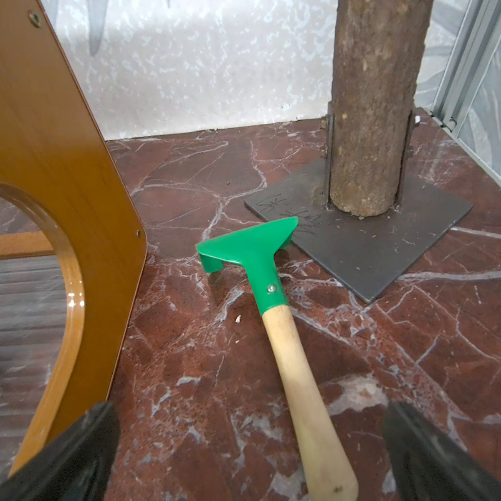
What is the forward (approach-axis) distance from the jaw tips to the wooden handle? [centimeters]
0.6 cm
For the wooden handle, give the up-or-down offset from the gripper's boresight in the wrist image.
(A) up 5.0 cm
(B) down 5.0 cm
B
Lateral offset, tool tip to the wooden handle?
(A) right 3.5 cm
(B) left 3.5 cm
A
